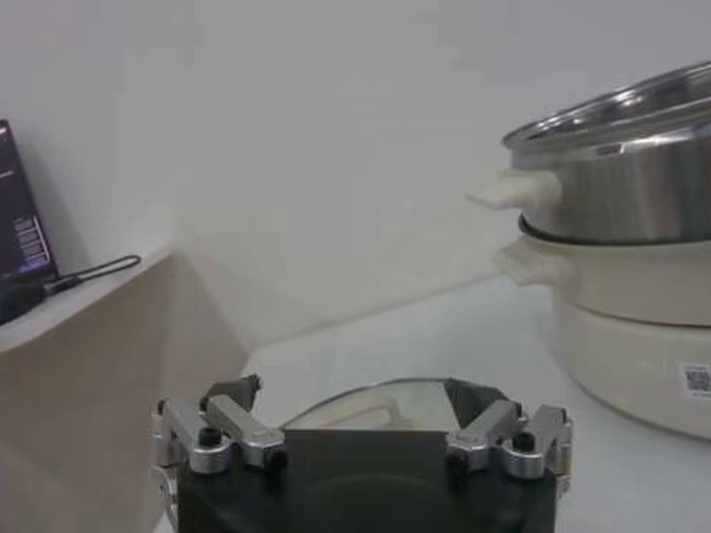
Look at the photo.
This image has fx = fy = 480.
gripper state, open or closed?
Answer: It's open, with a wide gap between the two fingers.
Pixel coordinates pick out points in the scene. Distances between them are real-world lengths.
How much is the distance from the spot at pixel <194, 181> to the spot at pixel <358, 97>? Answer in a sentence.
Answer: distance from the spot at pixel <194, 181> to the spot at pixel <358, 97> is roughly 283 mm
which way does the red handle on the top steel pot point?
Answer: The handle on the steel pot is off-white, not red, and it points left.
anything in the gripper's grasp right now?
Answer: No, nothing appears to be held between the jaws.
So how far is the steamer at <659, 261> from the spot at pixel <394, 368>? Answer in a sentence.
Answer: Going straight from the steamer at <659, 261> to the spot at pixel <394, 368> covers 335 mm.
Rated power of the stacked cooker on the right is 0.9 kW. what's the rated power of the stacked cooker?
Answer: 0.9 kW
